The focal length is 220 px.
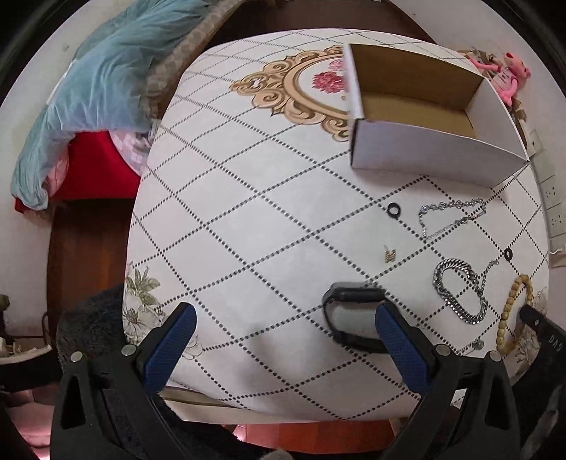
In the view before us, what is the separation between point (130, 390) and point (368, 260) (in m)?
0.176

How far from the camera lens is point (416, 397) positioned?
0.440 feet

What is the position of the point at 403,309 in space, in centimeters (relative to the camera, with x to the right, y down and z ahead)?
(10.0, 5.8, 15.6)

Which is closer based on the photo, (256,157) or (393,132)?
(393,132)

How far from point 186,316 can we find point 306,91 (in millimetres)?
261

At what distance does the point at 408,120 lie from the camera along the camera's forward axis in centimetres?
18.5

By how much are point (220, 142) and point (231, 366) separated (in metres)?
0.234

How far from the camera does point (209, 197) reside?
209 millimetres

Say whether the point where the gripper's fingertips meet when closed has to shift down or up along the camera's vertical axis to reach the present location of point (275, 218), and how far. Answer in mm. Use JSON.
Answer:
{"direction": "up", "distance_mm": 54}

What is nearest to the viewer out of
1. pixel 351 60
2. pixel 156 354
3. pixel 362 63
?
pixel 156 354

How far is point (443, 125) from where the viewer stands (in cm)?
17.5

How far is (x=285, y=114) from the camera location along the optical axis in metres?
0.215

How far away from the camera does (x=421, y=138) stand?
0.127m

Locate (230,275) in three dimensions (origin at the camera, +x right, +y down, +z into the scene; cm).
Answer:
(-4.8, 3.1, 19.0)

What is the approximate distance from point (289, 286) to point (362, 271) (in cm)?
6.2

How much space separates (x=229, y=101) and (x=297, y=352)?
0.972ft

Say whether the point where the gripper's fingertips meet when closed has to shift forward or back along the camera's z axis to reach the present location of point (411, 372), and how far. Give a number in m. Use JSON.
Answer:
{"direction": "back", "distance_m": 0.066}

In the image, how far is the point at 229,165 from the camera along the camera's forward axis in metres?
0.213

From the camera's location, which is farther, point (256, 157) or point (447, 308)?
point (256, 157)

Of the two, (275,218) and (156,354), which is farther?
(275,218)

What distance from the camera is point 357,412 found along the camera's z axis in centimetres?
14.2

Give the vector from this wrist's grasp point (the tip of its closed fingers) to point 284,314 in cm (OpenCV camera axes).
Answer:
(0.0, 2.7, 4.3)

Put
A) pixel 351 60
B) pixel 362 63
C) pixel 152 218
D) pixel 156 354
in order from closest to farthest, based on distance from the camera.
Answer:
1. pixel 156 354
2. pixel 351 60
3. pixel 362 63
4. pixel 152 218

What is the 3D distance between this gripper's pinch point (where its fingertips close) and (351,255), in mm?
74

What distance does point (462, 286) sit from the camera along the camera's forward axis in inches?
5.79

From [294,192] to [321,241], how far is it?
0.169 feet

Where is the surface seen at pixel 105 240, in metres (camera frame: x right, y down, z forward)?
(-0.879, -0.002, 0.803)
